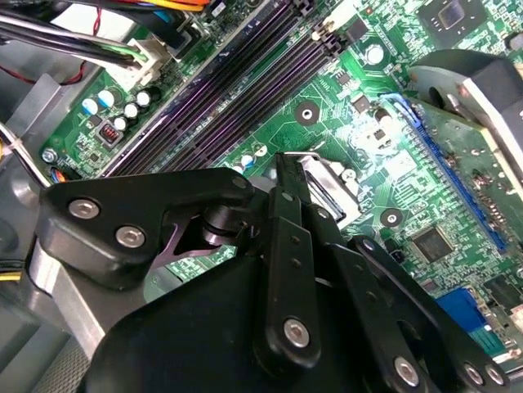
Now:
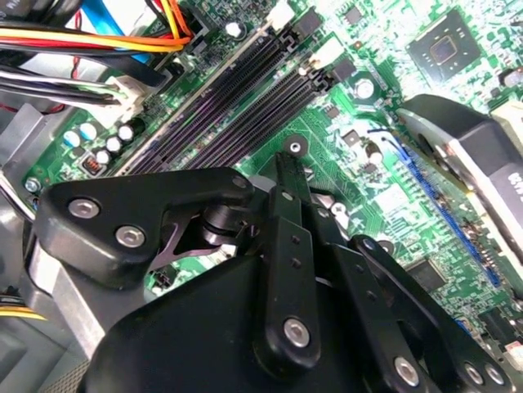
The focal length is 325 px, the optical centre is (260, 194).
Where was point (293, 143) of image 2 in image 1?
[305, 110]
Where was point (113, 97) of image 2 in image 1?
[134, 59]
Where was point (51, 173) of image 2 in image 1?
[68, 143]
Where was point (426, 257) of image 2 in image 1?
[434, 224]
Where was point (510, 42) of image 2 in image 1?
[515, 5]
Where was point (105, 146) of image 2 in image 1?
[122, 113]
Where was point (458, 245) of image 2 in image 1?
[464, 212]
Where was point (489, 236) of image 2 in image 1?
[501, 175]
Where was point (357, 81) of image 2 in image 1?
[368, 47]
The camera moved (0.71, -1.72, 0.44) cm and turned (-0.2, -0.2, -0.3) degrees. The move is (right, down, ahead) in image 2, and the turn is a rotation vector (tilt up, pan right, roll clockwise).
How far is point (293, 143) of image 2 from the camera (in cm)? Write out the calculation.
In image 1: (305, 110)
Lens distortion: small
Corrected for the turn = (305, 110) rotated by (0.2, 0.2, 0.3) degrees = (307, 109)
Shift in y = 109 - 143 = -34 px
Pixels from centre = 109 - 194 = -85 px
Depth = (focal length * move down - pixels from centre * move ahead) / shift = (325 * (-1.72) - (-85) * 0.44) / (-34) = (-559 - (-37.4)) / (-34) = -521.6 / (-34) = 15.3 cm
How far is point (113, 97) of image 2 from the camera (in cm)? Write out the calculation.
In image 1: (134, 59)
Lens distortion: small
Corrected for the turn = (134, 59) rotated by (0.2, 0.2, 0.3) degrees = (136, 57)
Shift in y = 57 - 97 = -40 px
Pixels from centre = 57 - 194 = -137 px
Depth = (focal length * move down - pixels from centre * move ahead) / shift = (325 * (-1.72) - (-137) * 0.44) / (-40) = (-559 - (-60.28)) / (-40) = -498.72 / (-40) = 12.5 cm
